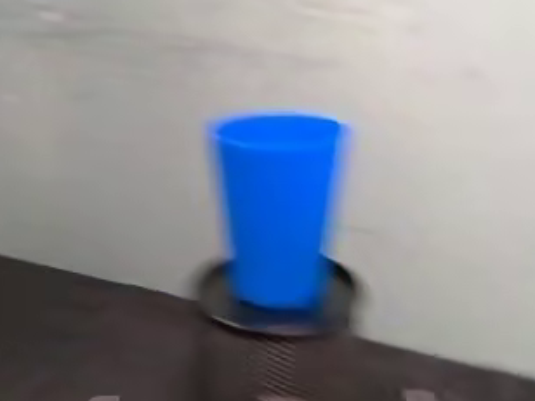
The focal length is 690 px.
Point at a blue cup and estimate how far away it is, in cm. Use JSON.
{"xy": [278, 158], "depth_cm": 28.7}
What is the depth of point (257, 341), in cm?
30.1
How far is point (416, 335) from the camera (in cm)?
78.4
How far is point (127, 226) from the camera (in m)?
0.919
